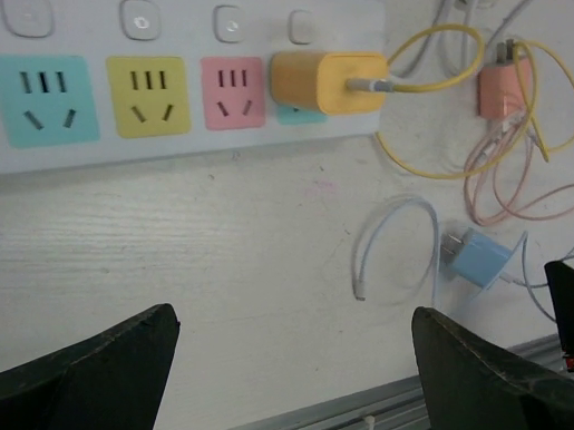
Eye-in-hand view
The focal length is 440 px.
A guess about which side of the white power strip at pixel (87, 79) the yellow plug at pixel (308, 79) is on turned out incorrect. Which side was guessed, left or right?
left
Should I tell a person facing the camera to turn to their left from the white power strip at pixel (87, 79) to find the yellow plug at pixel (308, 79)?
yes
